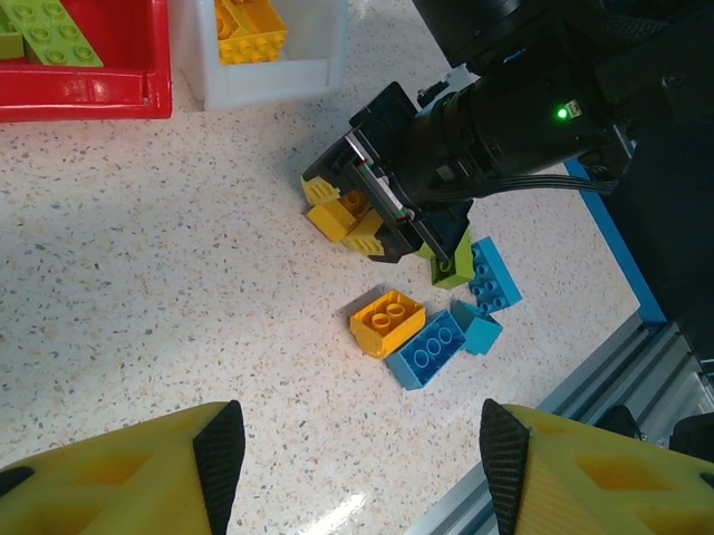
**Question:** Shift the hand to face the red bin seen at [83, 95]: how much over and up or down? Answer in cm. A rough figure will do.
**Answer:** 16 cm left, 5 cm up

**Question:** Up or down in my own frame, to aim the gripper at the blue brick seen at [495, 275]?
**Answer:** down

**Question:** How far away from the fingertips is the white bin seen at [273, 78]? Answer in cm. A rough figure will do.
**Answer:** approximately 29 cm

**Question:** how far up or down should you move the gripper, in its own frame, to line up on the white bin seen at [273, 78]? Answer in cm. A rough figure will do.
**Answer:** 5 cm up

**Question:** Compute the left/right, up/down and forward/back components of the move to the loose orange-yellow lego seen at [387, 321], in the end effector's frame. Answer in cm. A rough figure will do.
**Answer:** 2 cm right, 10 cm down, 19 cm forward

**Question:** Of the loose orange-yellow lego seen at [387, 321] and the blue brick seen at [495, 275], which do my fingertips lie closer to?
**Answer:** the loose orange-yellow lego

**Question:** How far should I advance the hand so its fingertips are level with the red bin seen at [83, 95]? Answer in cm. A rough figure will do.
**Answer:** approximately 19 cm

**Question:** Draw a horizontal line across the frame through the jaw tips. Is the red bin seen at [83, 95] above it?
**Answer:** yes

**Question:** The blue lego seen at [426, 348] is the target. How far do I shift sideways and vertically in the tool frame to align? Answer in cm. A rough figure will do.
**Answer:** 5 cm right, 13 cm down

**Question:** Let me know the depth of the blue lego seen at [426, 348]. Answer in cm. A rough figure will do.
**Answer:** approximately 32 cm

